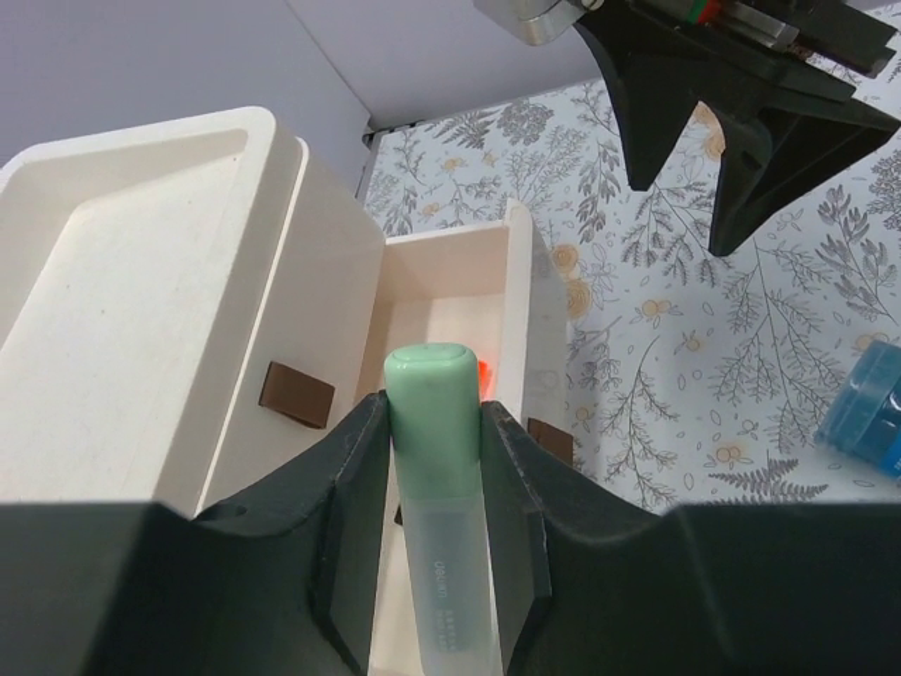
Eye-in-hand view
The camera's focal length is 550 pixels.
**Question:** Pulling the reddish-brown drawer handle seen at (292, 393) toward the side edge of the photo it's farthest from: right or left?
**Answer:** right

**Question:** If the reddish-brown drawer handle were slid straight up to the top edge of the photo, would it still be in the left half?
**Answer:** yes

